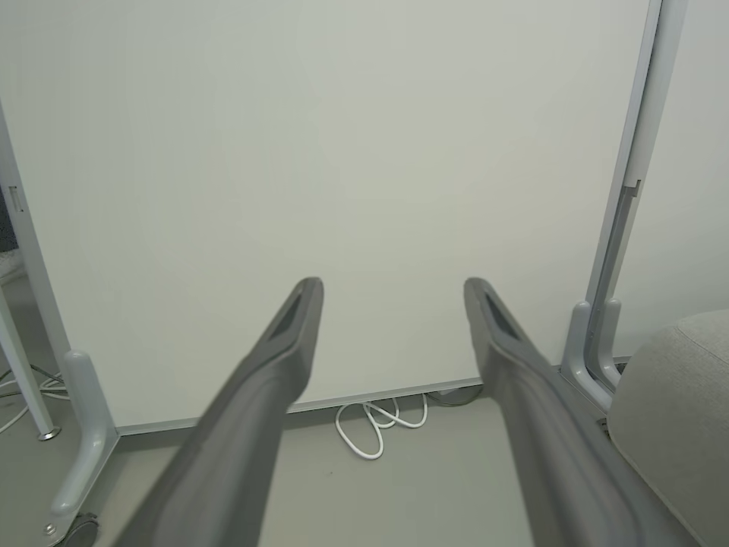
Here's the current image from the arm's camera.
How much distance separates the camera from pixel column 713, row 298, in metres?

About 0.825 metres

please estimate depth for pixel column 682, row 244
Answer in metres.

About 0.748 metres

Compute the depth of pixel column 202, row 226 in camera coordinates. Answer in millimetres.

About 603 millimetres

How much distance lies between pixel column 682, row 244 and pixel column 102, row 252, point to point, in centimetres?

About 111.7 centimetres

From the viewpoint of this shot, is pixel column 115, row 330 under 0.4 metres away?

No

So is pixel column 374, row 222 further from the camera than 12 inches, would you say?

Yes

